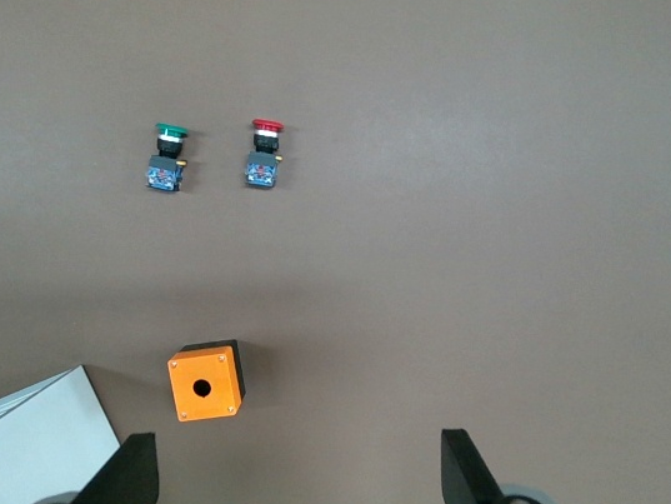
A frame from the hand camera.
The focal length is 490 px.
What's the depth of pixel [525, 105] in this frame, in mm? approximately 596mm
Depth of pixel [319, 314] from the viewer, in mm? approximately 626mm
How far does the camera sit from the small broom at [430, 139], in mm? small broom not visible
